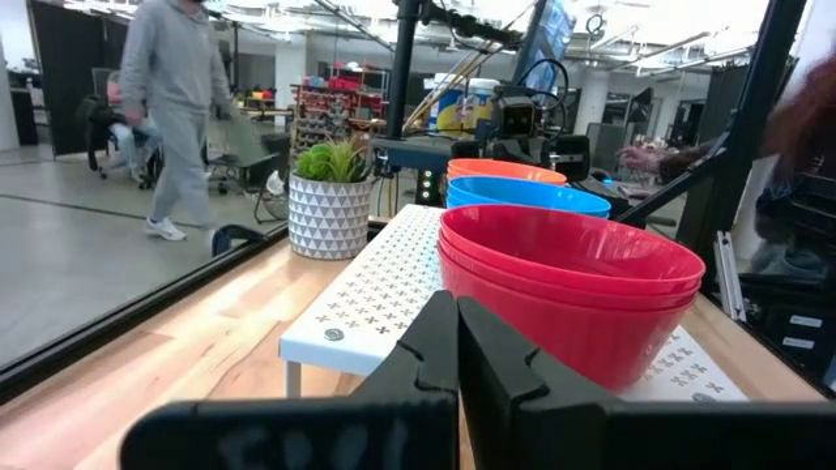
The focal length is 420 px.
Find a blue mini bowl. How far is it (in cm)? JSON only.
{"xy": [506, 187], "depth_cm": 38.3}
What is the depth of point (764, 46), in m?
0.638
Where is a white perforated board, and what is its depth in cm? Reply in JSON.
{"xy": [341, 337], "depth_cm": 20.5}
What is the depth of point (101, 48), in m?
3.928
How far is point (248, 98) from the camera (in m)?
4.409
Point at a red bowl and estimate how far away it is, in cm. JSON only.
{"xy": [572, 250], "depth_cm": 25.0}
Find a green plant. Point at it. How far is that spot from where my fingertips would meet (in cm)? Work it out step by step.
Where the fingertips would meet: pixel (460, 313), depth ≈ 11.0 cm
Green plant: pixel (332, 163), depth ≈ 68.4 cm
Ahead = object depth − fingertip depth = 68.4 − 11.0 = 57.4 cm
Right of the fingertips ≈ -15.4 cm
Down from the fingertips ≈ -14.1 cm
Straight-line distance = √(ahead² + right² + down²) = √(57.4² + (-15.4)² + (-14.1)²) = 61.1 cm
